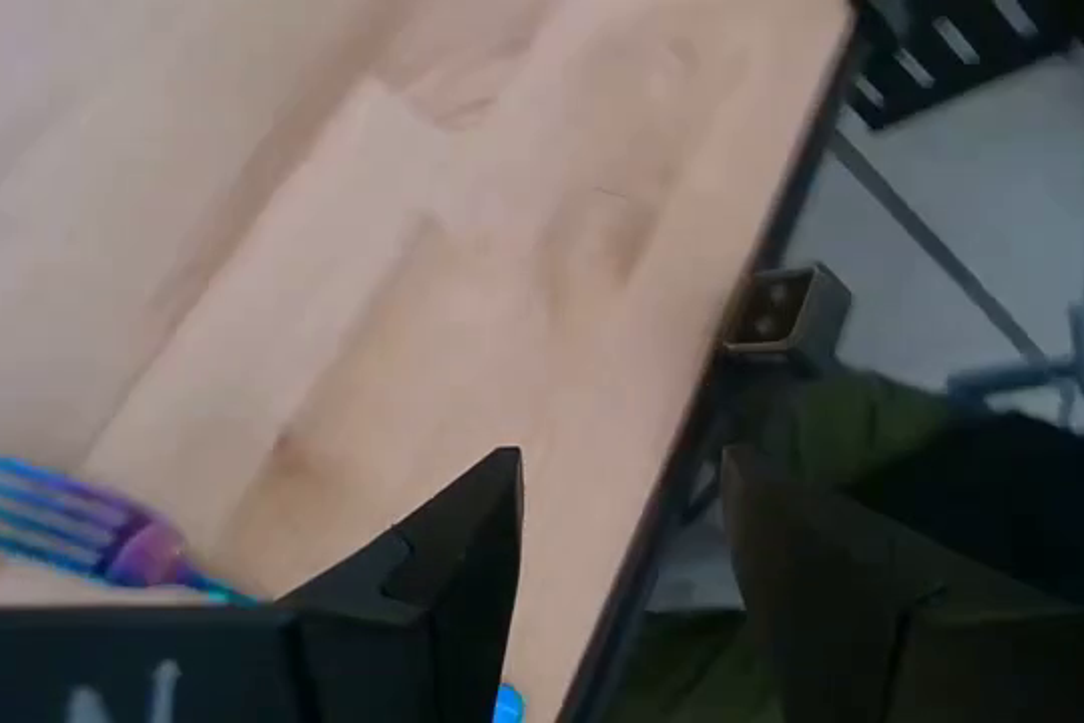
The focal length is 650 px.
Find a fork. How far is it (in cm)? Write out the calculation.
Position in the image: (69, 525)
Edge pixels: (83, 575), (109, 493)
Size in the image = √((109 − 83)² + (575 − 493)²) = 86 px
Real size ≈ 2.5 cm
Depth = focal length × real size ÷ size in the image = 650 × 2.5 ÷ 86 = 18.9 cm
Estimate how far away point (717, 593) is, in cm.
30.1
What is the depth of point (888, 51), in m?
0.405
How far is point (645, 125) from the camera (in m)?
0.314
